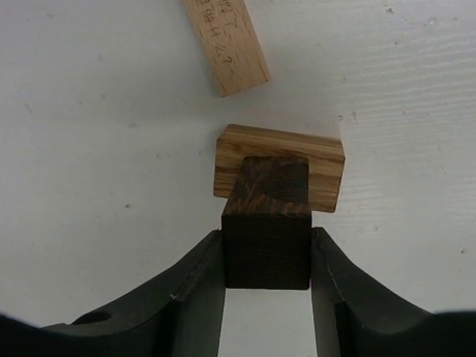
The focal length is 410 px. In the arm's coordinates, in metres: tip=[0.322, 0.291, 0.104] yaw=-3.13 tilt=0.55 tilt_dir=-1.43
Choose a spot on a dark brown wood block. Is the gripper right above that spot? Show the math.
Dark brown wood block: pixel (266, 229)
Spot straight below the gripper: (269, 237)
Offset right in the picture: about 0.000 m
Offset up in the picture: about 0.008 m
Picture right, in the arm's axes = (cos(yaw), sin(yaw)) = (cos(-3.13), sin(-3.13)) = (-1.000, -0.012)
Picture up, in the arm's axes = (-sin(yaw), cos(yaw)) = (0.012, -1.000)
Move = offset right * picture right + offset up * picture up = 0.000 * (-1.000, -0.012) + 0.008 * (0.012, -1.000) = (0.000, -0.008) m
New position = tip + move = (0.322, 0.291) + (0.000, -0.008) = (0.322, 0.283) m
Length of the move = sqrt(0.000^2 + (-0.008)^2) = 0.008 m
Lined up (within 0.02 m)? 0.008 < 0.02, so yes
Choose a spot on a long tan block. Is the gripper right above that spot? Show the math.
Long tan block: pixel (214, 11)
Spot straight below the gripper: (269, 237)
Offset right in the picture: about -0.029 m
Offset up in the picture: about 0.080 m
Picture right, in the arm's axes = (cos(yaw), sin(yaw)) = (cos(-3.13), sin(-3.13)) = (-1.000, -0.012)
Picture up, in the arm's axes = (-sin(yaw), cos(yaw)) = (0.012, -1.000)
Move = offset right * picture right + offset up * picture up = -0.029 * (-1.000, -0.012) + 0.080 * (0.012, -1.000) = (0.030, -0.080) m
New position = tip + move = (0.322, 0.291) + (0.030, -0.080) = (0.352, 0.211) m
Length of the move = sqrt(0.030^2 + (-0.080)^2) = 0.085 m
Lined up (within 0.02 m)? 0.085 >= 0.02, so no
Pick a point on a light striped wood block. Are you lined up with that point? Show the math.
Light striped wood block: pixel (330, 162)
Spot straight below the gripper: (269, 237)
Offset right in the picture: about 0.023 m
Offset up in the picture: about 0.015 m
Picture right, in the arm's axes = (cos(yaw), sin(yaw)) = (cos(-3.13), sin(-3.13)) = (-1.000, -0.012)
Picture up, in the arm's axes = (-sin(yaw), cos(yaw)) = (0.012, -1.000)
Move = offset right * picture right + offset up * picture up = 0.023 * (-1.000, -0.012) + 0.015 * (0.012, -1.000) = (-0.023, -0.015) m
New position = tip + move = (0.322, 0.291) + (-0.023, -0.015) = (0.299, 0.276) m
Length of the move = sqrt((-0.023)^2 + (-0.015)^2) = 0.027 m
Lined up (within 0.02 m)? 0.027 >= 0.02, so no
